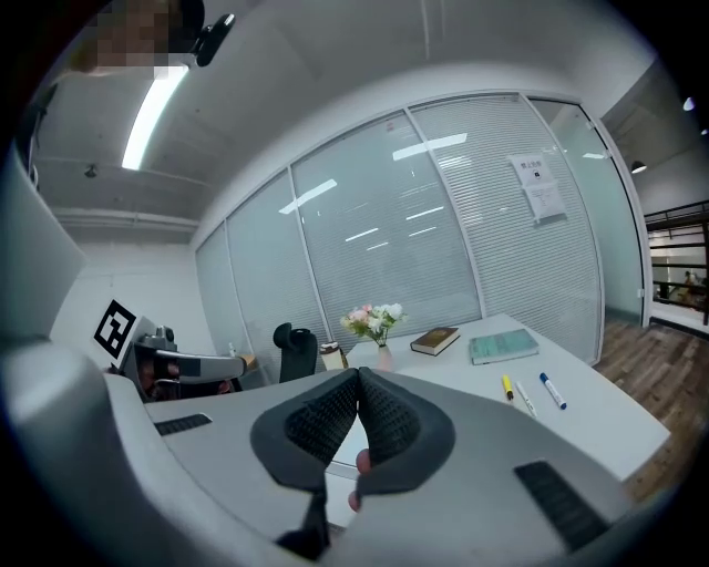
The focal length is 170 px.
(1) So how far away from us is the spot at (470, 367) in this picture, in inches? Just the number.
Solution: 21
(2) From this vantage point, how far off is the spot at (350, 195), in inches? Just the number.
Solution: 46
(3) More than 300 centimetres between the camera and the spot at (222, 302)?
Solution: Nope
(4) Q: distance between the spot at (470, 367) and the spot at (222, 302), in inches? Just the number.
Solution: 99
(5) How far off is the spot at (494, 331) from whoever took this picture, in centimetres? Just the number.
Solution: 70
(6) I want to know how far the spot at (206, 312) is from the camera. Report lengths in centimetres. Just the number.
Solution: 200
